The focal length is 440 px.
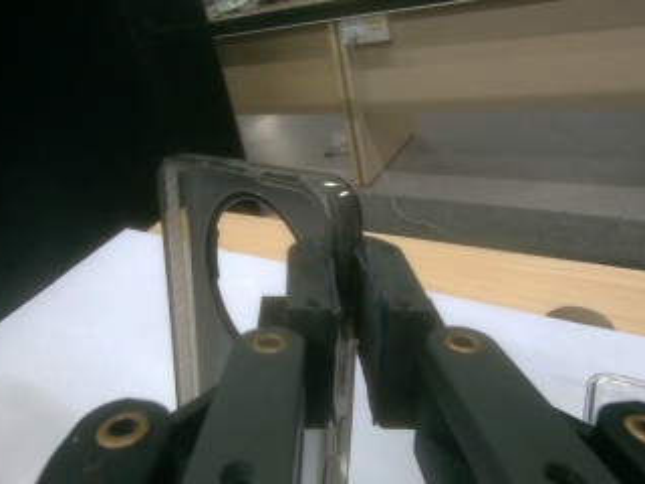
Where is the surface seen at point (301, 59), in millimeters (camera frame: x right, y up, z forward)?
(-87, 737, 1766)

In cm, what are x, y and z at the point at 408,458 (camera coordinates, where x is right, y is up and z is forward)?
(5.3, -13.5, 27.4)

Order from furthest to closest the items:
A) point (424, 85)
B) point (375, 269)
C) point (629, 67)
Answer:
point (424, 85) → point (629, 67) → point (375, 269)

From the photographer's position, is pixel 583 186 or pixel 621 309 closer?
pixel 621 309

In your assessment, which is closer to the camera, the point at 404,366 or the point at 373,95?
the point at 404,366

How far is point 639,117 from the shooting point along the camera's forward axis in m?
2.031

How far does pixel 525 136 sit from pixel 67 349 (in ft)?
7.041

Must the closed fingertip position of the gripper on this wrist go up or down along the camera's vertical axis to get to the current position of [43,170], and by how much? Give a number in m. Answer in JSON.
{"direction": "up", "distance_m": 0.189}

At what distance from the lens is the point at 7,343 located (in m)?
0.444

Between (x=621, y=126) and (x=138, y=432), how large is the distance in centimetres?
243.4

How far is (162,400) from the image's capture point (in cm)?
34.8

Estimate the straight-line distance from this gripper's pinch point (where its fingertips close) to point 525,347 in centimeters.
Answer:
26.3

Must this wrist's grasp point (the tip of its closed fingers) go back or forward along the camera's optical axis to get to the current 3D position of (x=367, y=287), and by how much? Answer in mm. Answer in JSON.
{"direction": "back", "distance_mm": 22}

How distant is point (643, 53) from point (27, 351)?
1596 millimetres

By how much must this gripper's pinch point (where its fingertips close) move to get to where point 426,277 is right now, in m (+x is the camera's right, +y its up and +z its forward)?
(0.098, -0.026, 0.320)

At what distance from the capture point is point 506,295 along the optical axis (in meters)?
0.391

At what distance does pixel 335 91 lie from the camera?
5.860 ft

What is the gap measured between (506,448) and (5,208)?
1176mm

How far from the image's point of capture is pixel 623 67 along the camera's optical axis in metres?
1.307

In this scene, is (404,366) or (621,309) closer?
(404,366)

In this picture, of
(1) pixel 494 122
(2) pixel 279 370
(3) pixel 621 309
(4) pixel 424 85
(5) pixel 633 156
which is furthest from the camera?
(1) pixel 494 122

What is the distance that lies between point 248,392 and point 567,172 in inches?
78.47

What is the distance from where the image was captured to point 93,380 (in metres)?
0.380

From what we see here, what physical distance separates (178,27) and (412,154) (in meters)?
1.241

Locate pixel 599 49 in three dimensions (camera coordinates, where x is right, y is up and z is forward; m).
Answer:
(0.804, 0.559, 1.308)

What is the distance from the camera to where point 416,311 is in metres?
0.078

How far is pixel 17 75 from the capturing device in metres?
1.003
